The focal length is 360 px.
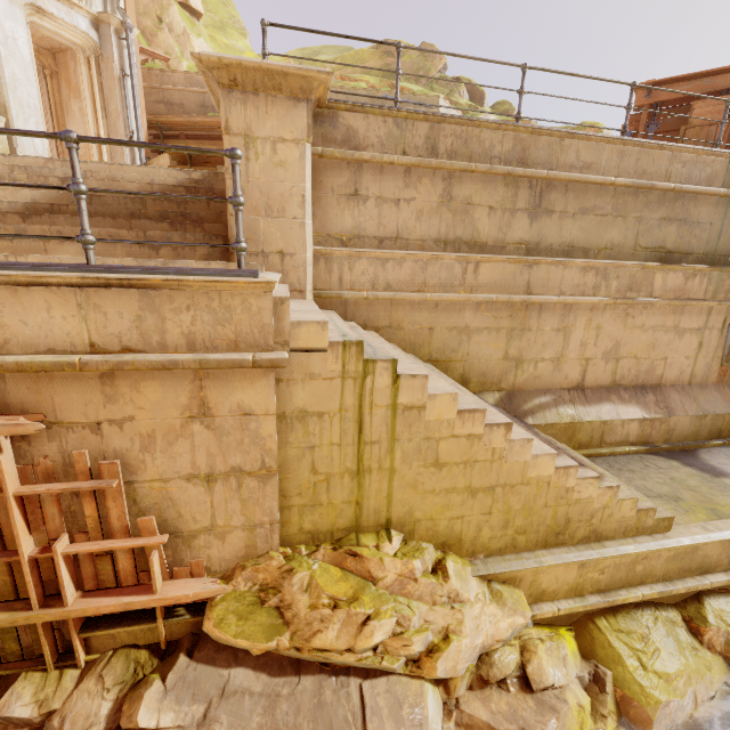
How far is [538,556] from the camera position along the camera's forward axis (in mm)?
4680

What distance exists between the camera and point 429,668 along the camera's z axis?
3896 mm

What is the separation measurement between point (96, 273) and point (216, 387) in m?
1.30

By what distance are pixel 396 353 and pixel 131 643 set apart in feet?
13.8

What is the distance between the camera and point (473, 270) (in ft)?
21.0

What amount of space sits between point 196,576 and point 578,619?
5024 mm

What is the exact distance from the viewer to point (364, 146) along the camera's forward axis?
5.72m

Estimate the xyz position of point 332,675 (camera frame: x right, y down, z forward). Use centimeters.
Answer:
(-33, 315, 369)

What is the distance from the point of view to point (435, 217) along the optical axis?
20.4 ft

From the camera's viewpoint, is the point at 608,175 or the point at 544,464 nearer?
the point at 544,464

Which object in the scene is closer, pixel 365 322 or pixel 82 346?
pixel 82 346

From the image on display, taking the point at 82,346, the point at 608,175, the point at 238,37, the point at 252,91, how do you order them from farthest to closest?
the point at 238,37 > the point at 608,175 > the point at 252,91 > the point at 82,346

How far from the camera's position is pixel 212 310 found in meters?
3.18

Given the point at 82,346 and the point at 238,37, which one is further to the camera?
the point at 238,37

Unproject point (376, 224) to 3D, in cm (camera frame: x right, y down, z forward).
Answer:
(20, -234, 606)

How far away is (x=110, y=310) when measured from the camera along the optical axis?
3.02 m

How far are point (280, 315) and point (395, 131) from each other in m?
4.21

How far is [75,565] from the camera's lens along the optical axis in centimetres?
352

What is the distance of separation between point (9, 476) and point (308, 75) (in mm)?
5341

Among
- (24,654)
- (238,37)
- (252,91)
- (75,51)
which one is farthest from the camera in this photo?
(238,37)

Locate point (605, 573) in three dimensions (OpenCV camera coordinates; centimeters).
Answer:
(323, 280, 491)

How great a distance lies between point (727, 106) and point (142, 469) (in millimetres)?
11160

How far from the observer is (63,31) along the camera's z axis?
9.62 meters
